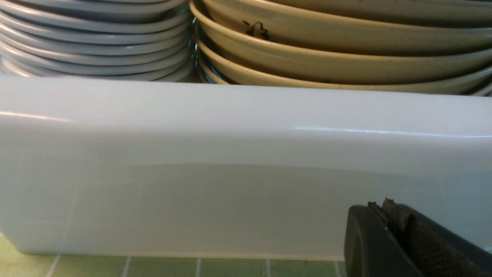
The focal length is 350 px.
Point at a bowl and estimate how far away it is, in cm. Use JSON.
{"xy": [284, 24], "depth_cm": 17.2}
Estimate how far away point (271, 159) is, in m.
0.146
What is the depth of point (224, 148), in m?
0.139
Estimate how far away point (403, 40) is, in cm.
17.3
